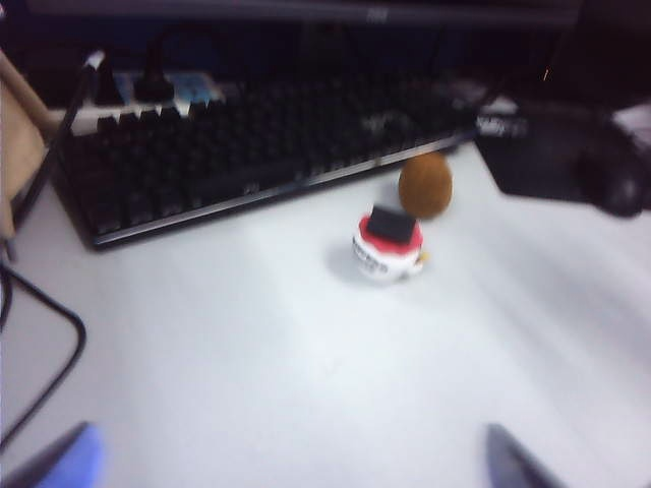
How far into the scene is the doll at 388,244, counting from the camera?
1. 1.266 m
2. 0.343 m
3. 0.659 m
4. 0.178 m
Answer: 2. 0.343 m
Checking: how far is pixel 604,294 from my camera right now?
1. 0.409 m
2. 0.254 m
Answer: 1. 0.409 m
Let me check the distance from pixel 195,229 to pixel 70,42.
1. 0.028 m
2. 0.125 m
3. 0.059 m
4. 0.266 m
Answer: 4. 0.266 m
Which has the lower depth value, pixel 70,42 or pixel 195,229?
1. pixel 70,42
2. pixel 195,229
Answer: 2. pixel 195,229
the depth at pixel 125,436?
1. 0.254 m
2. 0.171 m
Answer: 1. 0.254 m
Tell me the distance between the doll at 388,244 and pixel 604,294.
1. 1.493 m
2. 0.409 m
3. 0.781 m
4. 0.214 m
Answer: 4. 0.214 m
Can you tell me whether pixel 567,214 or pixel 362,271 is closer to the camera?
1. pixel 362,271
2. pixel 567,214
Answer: 1. pixel 362,271
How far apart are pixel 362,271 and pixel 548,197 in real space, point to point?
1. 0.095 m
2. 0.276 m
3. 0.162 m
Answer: 2. 0.276 m
